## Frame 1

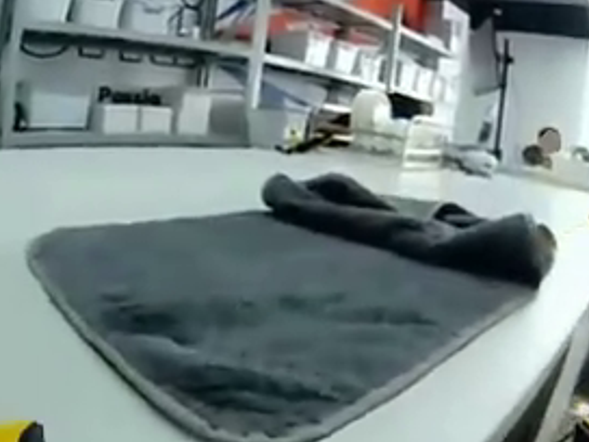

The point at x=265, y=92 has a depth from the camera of 3.71 m.
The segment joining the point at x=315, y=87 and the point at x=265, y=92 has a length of 0.58 m.
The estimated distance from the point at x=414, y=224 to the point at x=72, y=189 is 0.46 m.
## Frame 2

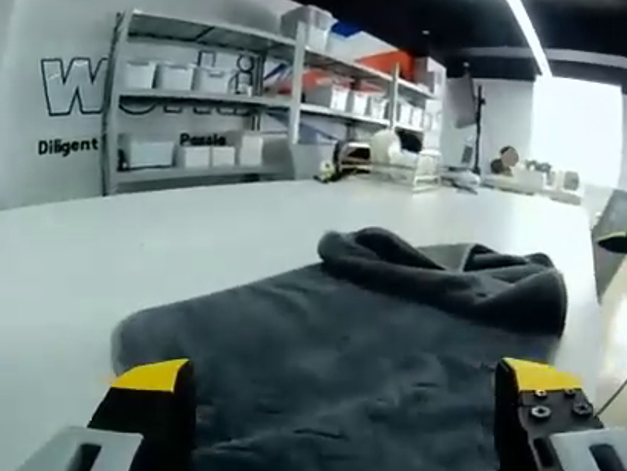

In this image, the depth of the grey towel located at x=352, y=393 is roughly 0.21 m.
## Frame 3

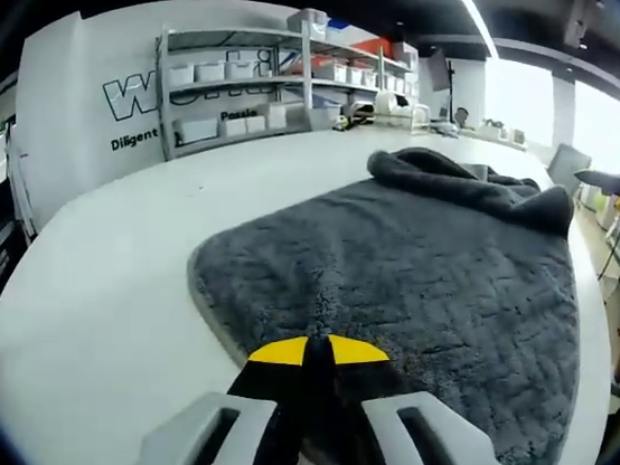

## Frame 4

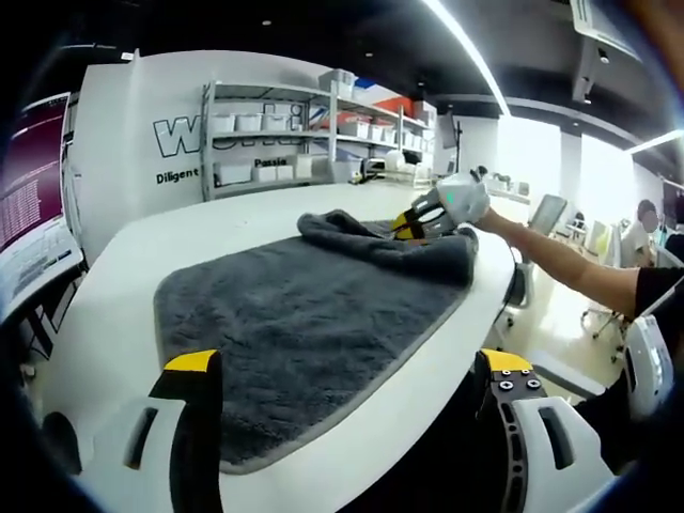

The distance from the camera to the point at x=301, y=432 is 0.11 m.
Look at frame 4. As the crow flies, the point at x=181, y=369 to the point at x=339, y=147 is 3.82 m.
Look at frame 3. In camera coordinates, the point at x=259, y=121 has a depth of 2.37 m.
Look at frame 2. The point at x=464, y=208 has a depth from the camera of 1.01 m.
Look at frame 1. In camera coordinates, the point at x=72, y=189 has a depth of 0.60 m.
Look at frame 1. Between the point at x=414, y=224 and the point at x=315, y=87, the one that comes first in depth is the point at x=414, y=224.
